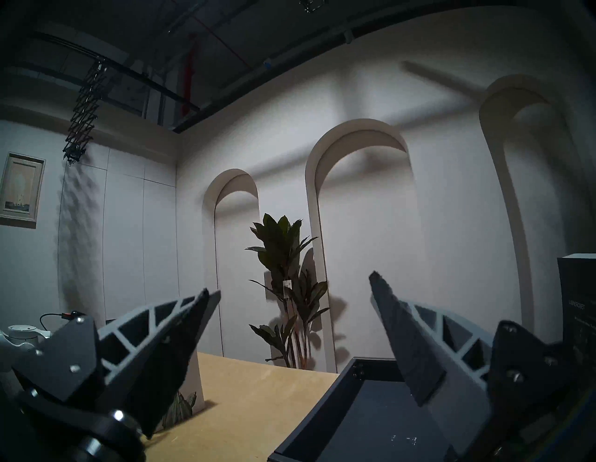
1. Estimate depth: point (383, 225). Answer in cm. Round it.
169 centimeters
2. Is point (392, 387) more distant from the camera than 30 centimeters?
yes
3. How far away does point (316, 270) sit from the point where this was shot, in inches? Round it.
69 inches
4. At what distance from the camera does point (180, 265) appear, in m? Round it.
2.52 meters
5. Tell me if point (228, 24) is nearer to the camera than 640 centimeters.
yes
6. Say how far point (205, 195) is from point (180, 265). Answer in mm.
851 millimeters
